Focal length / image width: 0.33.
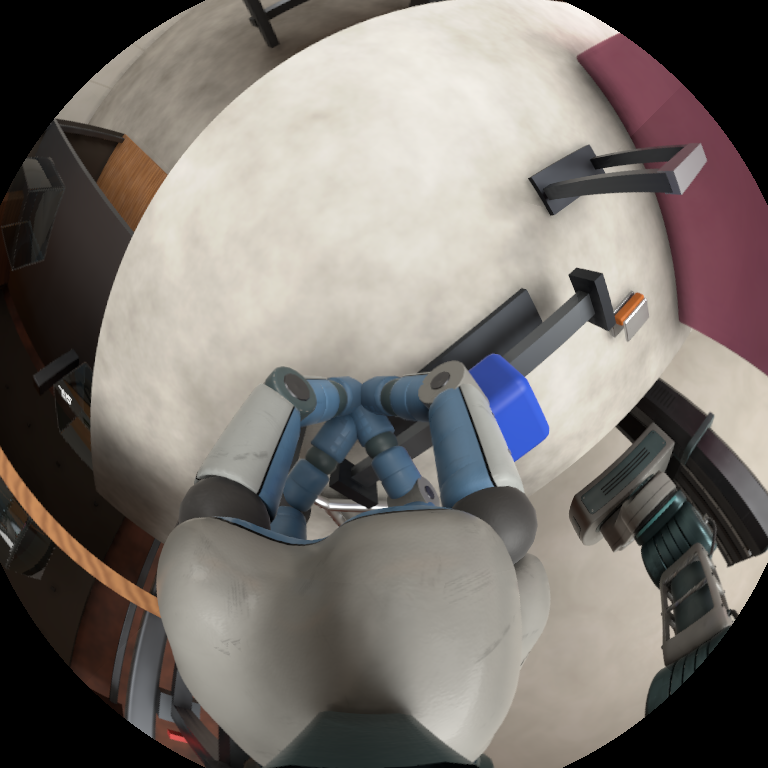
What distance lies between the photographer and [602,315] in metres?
0.142

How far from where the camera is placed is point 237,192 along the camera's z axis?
5.46 inches

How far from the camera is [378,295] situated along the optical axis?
0.634 ft

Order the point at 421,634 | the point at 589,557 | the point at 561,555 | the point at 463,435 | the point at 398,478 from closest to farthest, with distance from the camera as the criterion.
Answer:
the point at 421,634 < the point at 463,435 < the point at 398,478 < the point at 589,557 < the point at 561,555

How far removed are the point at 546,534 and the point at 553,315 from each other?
1919 millimetres

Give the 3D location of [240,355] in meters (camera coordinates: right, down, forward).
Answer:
(-0.131, -0.026, 0.206)

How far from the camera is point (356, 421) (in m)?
0.142

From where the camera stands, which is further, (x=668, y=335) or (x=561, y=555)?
(x=561, y=555)

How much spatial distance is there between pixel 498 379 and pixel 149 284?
0.309 m

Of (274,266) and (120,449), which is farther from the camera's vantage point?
(120,449)

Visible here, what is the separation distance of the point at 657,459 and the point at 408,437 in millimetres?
549

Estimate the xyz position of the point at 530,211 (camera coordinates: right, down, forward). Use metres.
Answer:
(0.128, -0.150, 0.161)

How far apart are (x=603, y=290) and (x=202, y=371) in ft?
1.169

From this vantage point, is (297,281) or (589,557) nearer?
(297,281)

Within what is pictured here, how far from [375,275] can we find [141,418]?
34.6 centimetres

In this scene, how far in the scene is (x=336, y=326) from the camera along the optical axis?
0.203 metres

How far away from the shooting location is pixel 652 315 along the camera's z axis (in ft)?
0.692

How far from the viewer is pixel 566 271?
187 mm

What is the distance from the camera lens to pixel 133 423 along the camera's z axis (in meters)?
0.232

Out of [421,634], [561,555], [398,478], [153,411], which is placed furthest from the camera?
[561,555]

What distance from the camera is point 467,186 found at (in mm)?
152

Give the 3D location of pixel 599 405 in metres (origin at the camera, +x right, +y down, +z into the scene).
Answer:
(0.310, 0.031, 0.275)

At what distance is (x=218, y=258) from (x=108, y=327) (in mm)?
191
